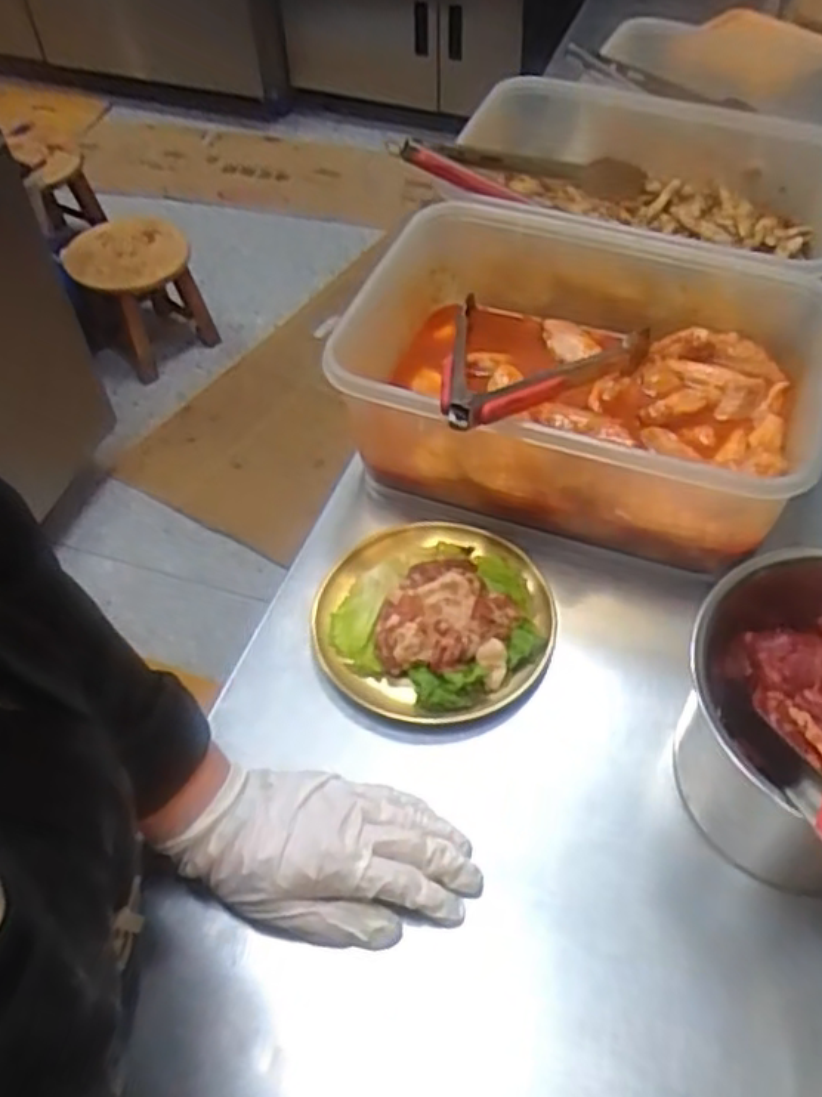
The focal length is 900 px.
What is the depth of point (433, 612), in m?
0.616
